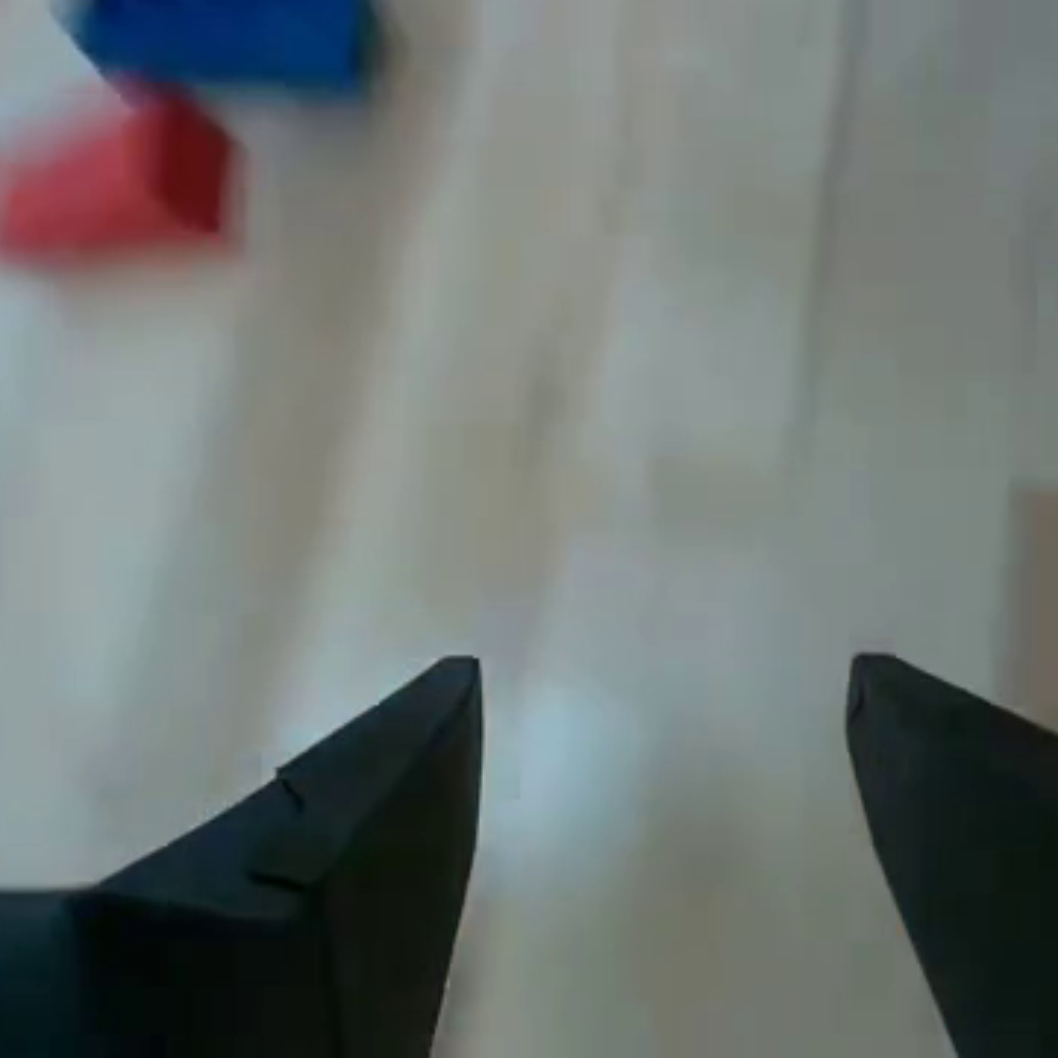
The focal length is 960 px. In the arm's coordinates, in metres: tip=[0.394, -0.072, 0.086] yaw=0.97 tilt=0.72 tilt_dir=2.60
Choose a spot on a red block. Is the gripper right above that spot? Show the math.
Red block: pixel (107, 189)
Spot straight below the gripper: (653, 785)
Gap right in the image ≈ -0.112 m
Gap up in the image ≈ 0.121 m
Image right, in the arm's axes = (cos(yaw), sin(yaw)) = (cos(0.97), sin(0.97)) = (0.565, 0.825)
Image up, in the arm's axes = (-sin(yaw), cos(yaw)) = (-0.825, 0.565)
Move = gap right · image right + gap up · image up = -0.112 · (0.565, 0.825) + 0.121 · (-0.825, 0.565) = (-0.163, -0.024) m
Goal = tip + move = (0.394, -0.072) + (-0.163, -0.024) = (0.231, -0.096) m
Distance to move = √((-0.163)² + (-0.024)²) = 0.165 m
Lined up (within 0.02 m)? 0.165 ≥ 0.02, so no
